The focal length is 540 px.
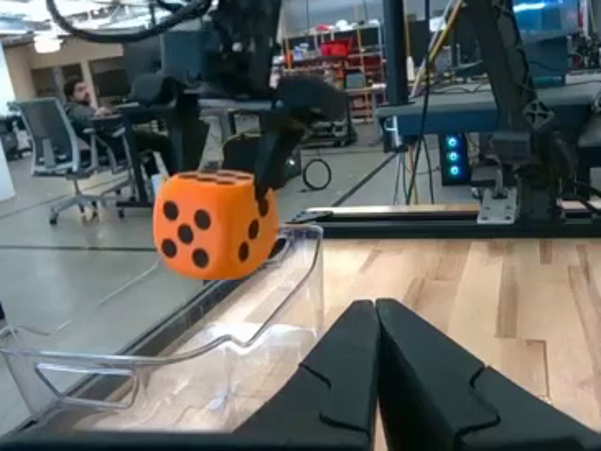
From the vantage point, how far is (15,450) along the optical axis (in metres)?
0.036

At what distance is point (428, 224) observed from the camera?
77.1cm

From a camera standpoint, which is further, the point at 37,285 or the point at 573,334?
the point at 37,285

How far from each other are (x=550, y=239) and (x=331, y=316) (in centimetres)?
33.0

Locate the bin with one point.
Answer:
(208, 343)

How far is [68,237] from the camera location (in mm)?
4377

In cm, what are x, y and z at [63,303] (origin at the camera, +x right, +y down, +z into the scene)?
(-134.8, 44.7, 310.5)

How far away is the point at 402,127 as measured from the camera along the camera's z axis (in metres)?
1.130

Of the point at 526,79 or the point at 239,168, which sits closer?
the point at 239,168

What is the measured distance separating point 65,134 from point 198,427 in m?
4.375

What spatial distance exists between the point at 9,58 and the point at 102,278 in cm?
340.7

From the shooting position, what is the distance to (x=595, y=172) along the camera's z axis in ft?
3.459

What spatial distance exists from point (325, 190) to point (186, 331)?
407.0 cm

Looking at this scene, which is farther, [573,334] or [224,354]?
[224,354]

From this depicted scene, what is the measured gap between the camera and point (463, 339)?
48.0cm

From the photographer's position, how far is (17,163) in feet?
20.523

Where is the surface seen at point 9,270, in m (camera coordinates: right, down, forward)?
(-2.018, 0.315, 3.790)

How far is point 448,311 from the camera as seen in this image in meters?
0.535
